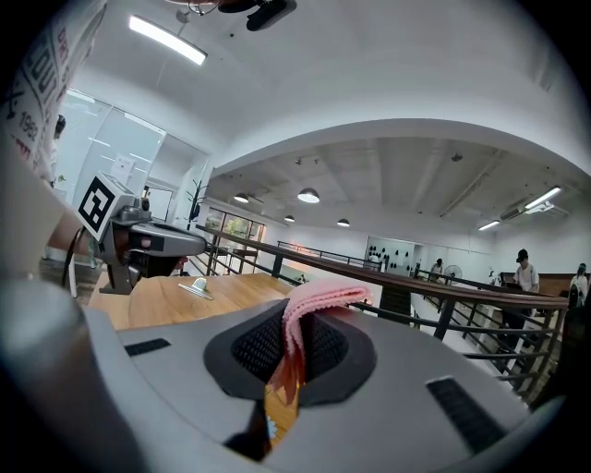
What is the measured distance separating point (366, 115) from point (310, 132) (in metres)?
0.535

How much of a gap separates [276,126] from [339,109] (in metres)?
0.875

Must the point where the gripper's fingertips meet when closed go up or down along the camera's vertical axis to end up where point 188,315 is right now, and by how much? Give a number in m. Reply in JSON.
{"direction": "down", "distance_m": 0.213}

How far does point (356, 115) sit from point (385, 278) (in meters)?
1.304

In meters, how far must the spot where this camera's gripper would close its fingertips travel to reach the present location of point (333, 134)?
1.475

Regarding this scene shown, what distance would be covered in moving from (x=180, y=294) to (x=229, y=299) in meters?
0.205

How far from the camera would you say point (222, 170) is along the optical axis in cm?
242.0

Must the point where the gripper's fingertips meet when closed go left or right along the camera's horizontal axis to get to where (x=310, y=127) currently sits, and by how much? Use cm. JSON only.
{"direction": "right", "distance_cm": 15.8}

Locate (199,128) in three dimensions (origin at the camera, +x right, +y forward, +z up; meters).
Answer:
(-1.837, 1.993, 1.998)

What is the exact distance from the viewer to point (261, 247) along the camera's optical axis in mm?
1337

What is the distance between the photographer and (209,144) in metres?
2.213

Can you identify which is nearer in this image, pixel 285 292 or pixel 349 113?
pixel 285 292

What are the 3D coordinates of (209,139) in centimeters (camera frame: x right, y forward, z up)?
(-170.9, 219.1, 185.6)

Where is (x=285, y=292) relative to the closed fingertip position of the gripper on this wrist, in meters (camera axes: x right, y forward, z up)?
(-0.053, 0.685, -0.299)

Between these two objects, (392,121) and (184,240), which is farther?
(392,121)

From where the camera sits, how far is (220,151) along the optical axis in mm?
2402

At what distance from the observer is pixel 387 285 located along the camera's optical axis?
716mm

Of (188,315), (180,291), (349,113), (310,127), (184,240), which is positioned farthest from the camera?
(310,127)

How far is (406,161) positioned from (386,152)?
595 millimetres

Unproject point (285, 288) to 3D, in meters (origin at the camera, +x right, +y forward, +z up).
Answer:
(-0.064, 0.858, -0.356)

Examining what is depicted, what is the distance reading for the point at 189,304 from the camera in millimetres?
404

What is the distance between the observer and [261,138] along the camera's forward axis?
5.566 feet

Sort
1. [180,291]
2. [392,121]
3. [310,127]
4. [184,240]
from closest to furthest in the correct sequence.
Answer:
[184,240] < [180,291] < [392,121] < [310,127]

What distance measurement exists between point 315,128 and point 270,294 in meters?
1.455

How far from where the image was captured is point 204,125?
2.045 meters

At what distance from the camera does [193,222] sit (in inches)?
83.15
